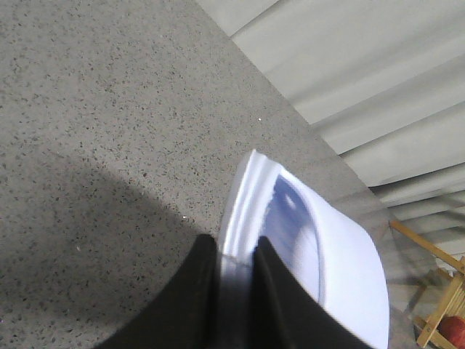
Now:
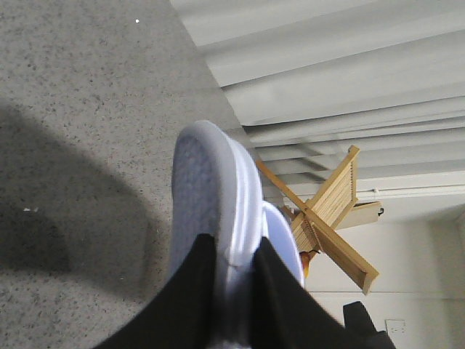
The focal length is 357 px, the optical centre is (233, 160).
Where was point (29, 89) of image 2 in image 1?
[196, 189]
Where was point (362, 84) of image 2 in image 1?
out of view
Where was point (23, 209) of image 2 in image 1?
hidden
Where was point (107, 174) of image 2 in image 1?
hidden
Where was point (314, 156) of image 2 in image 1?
[459, 208]
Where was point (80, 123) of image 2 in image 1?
hidden
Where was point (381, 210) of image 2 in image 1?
out of view
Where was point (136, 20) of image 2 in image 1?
[259, 119]
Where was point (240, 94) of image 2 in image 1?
[360, 158]
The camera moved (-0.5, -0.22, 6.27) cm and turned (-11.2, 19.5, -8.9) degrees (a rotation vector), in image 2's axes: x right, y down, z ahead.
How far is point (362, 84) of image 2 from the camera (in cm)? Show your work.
Same point in image 1: out of view, so can't triangulate
Estimated depth: about 74.9 cm
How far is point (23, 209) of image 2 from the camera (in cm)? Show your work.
Same point in image 1: hidden, so can't triangulate
Estimated depth: about 25.4 cm
